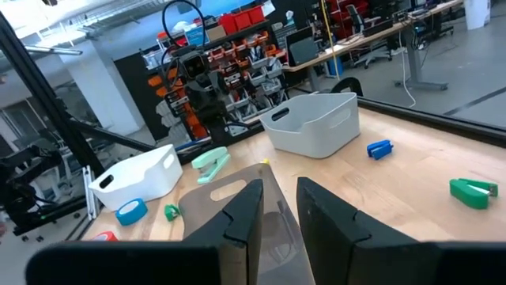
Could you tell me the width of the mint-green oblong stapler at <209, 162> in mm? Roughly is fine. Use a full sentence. The span of the mint-green oblong stapler at <209, 162> from edge to edge is 56 millimeters.
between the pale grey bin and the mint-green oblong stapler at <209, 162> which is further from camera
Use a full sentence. Between the pale grey bin and the mint-green oblong stapler at <209, 162>, the greater distance from the camera belongs to the mint-green oblong stapler.
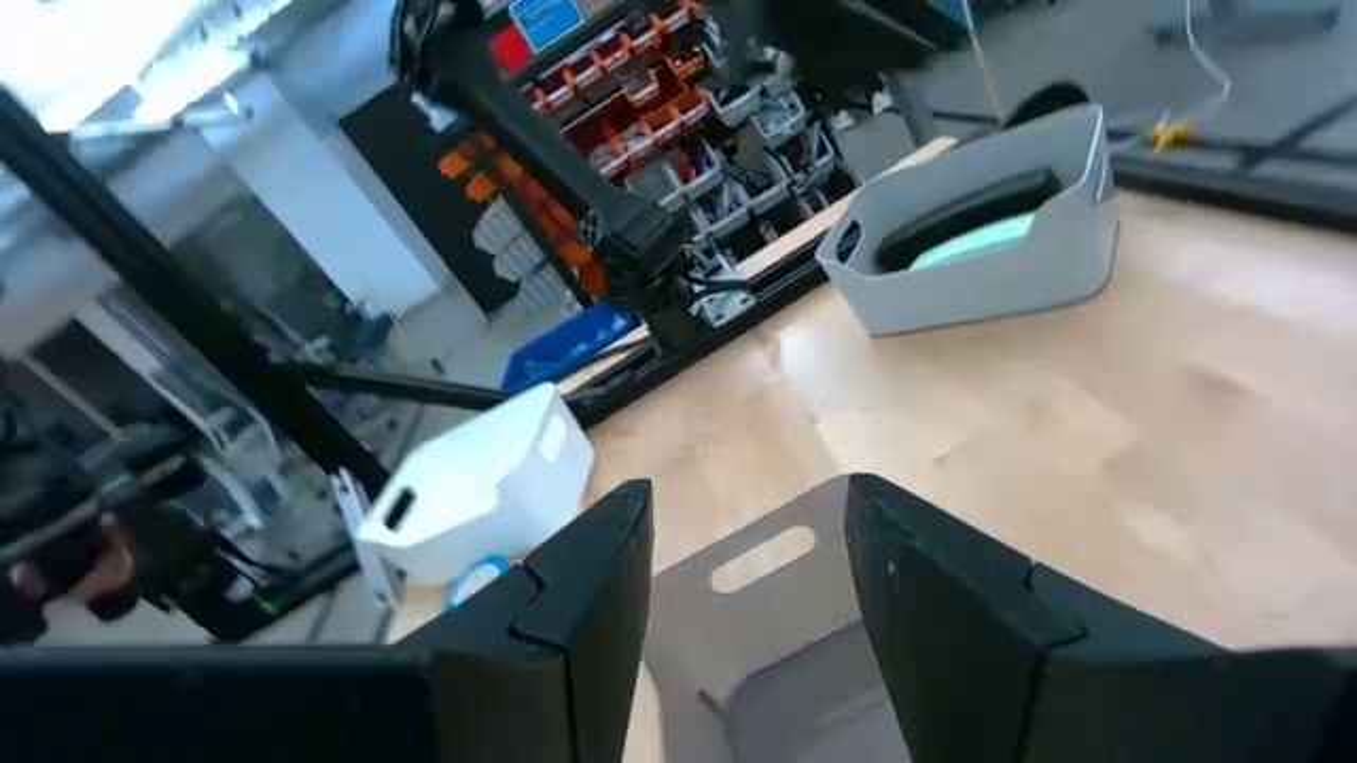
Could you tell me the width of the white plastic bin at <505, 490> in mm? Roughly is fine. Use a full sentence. The span of the white plastic bin at <505, 490> from edge to edge is 205 millimeters.
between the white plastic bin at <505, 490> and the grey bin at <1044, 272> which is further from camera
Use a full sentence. Between the white plastic bin at <505, 490> and the grey bin at <1044, 272>, the greater distance from the camera belongs to the white plastic bin.
